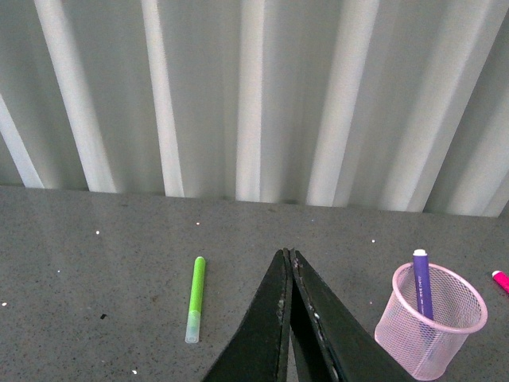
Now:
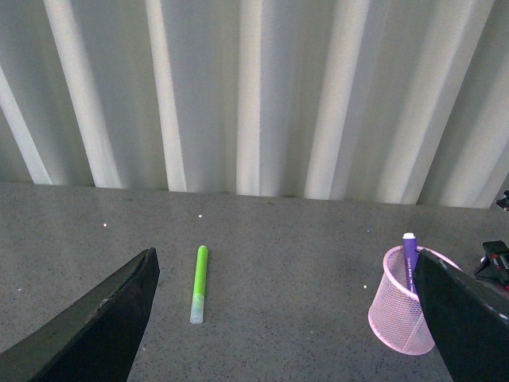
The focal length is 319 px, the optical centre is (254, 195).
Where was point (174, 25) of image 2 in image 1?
[171, 22]
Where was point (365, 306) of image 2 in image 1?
[371, 325]
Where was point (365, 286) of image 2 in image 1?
[371, 302]
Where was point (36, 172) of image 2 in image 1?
[27, 175]
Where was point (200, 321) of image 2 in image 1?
[196, 340]
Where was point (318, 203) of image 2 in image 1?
[321, 210]
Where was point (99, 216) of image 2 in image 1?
[92, 223]
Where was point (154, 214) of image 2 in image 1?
[150, 221]
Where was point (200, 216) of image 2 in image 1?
[197, 223]
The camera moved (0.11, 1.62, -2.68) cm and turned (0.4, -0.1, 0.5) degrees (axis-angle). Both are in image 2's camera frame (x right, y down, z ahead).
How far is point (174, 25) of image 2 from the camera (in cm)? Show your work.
Same point in image 1: (171, 22)
Lens distortion: small
Without the rotation = (171, 22) rotated by (-0.4, 0.1, -0.5) degrees = (170, 26)
Disparity in x = 170 - 174 = -4 px, too small to triangulate
Depth by eye ~ 49.1 cm
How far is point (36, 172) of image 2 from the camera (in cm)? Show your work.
Same point in image 1: (27, 175)
Lens distortion: small
Without the rotation = (27, 175) rotated by (-0.4, 0.1, -0.5) degrees = (28, 179)
Disparity in x = 28 - 36 = -8 px, too small to triangulate
Depth by eye ~ 65.3 cm
